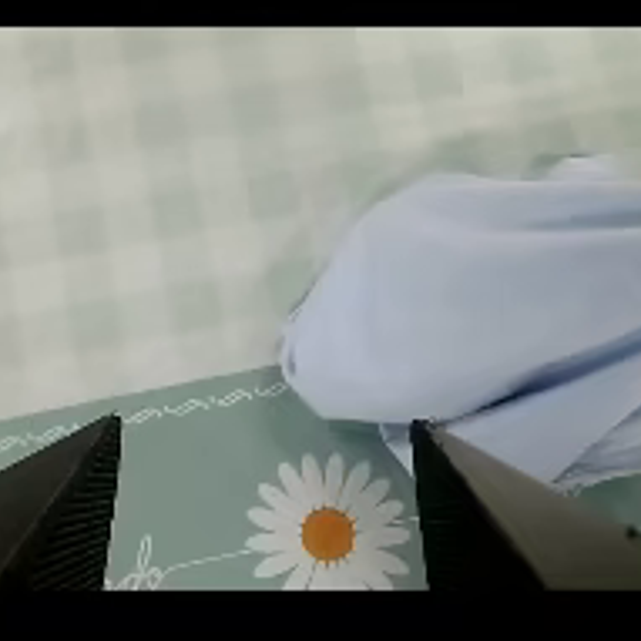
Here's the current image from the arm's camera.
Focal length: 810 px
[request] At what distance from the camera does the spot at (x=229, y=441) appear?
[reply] 591 mm.
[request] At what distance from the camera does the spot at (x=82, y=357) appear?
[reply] 600 mm.
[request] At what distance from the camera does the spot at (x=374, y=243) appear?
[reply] 631 mm.
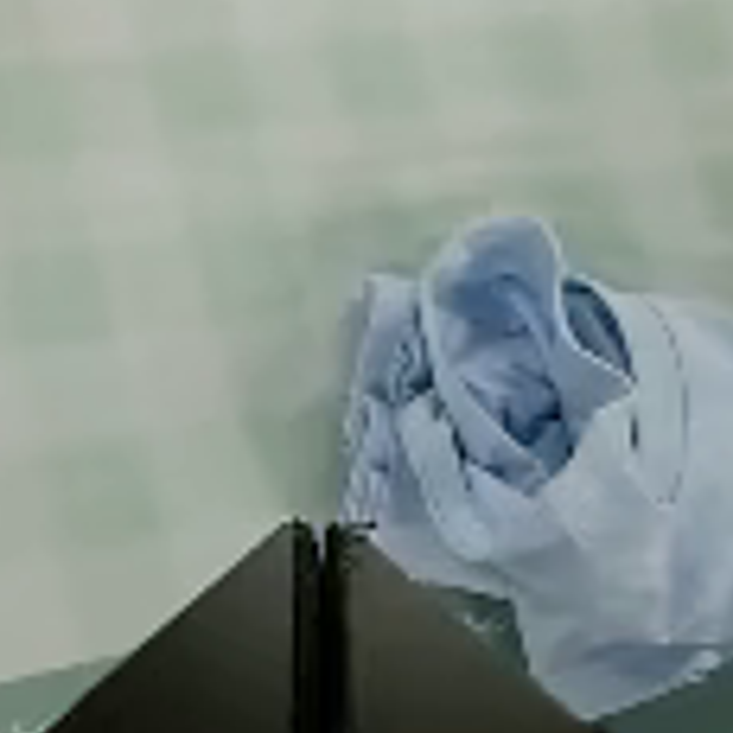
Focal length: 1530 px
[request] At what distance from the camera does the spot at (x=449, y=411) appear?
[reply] 575 mm.
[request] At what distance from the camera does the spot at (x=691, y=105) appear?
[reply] 682 mm.
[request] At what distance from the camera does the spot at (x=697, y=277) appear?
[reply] 653 mm.
